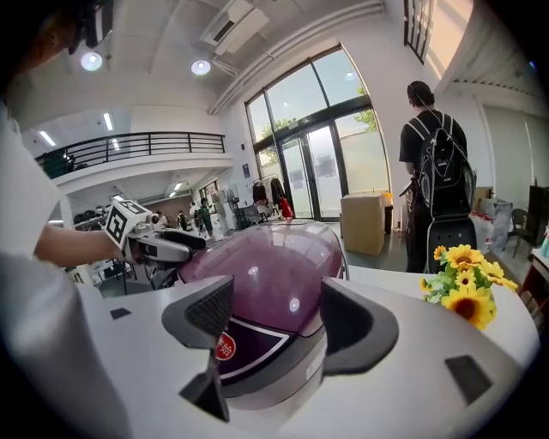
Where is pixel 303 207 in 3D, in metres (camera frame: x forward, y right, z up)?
(3.694, 0.808, 0.187)

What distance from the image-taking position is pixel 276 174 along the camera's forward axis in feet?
12.349

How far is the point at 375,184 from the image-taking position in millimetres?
2354

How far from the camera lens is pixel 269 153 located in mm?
3873

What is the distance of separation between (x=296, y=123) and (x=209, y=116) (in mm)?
3601

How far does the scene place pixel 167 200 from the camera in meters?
5.340

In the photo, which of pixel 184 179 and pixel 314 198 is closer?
pixel 314 198

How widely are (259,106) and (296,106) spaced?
1.475 m

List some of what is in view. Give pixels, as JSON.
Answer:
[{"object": "backpack", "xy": [437, 188]}, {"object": "cooker", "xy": [267, 274]}]

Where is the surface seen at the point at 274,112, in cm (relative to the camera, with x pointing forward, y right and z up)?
(333.6, -1.0, 307.0)

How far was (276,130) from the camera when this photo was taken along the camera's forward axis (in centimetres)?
346.9

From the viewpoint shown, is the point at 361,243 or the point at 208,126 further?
the point at 208,126

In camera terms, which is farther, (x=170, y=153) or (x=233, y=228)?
(x=233, y=228)

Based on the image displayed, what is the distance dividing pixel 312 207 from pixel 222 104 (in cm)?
486.9

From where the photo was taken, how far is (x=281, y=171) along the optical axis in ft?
12.129

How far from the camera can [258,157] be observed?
419.5 cm

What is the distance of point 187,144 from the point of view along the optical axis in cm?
354.3

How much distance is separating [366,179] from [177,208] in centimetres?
771.4
